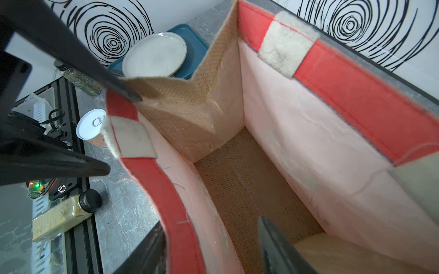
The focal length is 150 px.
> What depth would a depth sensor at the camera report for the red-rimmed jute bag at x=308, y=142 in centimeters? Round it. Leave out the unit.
16
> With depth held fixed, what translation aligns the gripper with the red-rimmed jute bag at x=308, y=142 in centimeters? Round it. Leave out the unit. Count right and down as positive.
(10, -1)
